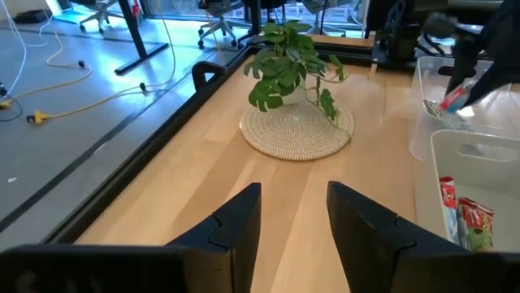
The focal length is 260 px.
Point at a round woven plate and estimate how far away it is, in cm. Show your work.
Location: (291, 133)
Opposite edges: (241, 130), (353, 130)
Size in pixels = 353 - 241 = 112 px
True size ≈ 18.6 cm
Distance = focal length × true size / size in pixels = 260 × 18.6 / 112 = 43.2 cm
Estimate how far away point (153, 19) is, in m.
3.556
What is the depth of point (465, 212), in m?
0.296
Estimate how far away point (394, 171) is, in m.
0.375
